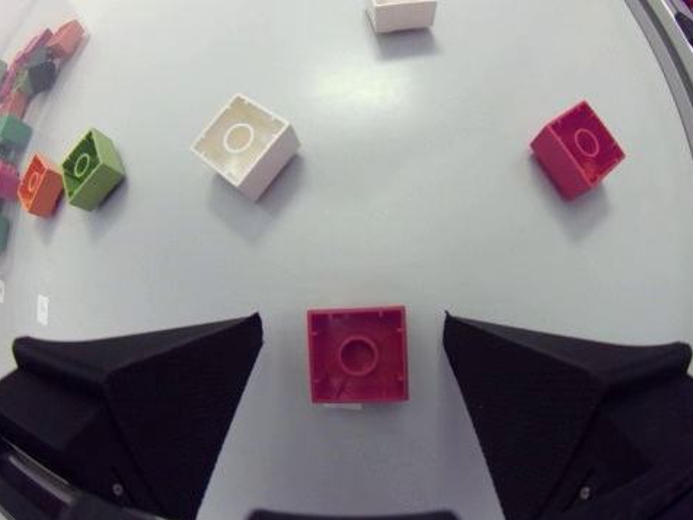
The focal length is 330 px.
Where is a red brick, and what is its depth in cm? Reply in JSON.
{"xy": [357, 354], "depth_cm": 10.5}
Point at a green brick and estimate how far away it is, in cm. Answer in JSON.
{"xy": [90, 166], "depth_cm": 13.2}
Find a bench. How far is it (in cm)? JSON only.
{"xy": [453, 219], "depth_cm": 12.9}
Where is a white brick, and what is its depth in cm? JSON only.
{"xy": [245, 143], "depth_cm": 12.1}
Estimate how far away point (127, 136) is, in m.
0.154
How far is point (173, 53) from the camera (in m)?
0.163
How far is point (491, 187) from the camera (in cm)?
13.0
